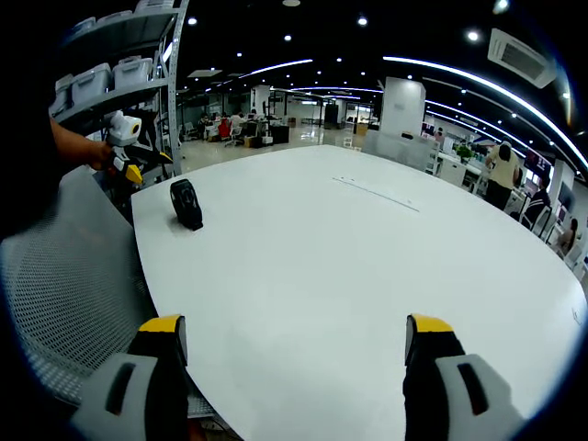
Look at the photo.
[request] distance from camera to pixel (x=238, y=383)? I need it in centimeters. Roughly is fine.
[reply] About 14 cm.
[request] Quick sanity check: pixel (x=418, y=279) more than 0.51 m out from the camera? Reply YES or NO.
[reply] NO.
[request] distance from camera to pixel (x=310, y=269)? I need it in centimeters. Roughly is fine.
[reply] About 28 cm.
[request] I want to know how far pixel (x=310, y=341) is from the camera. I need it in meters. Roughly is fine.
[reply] About 0.19 m.
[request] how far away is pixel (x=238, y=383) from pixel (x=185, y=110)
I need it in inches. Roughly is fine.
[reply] About 284 in.
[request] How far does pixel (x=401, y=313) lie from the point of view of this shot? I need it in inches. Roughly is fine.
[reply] About 8 in.
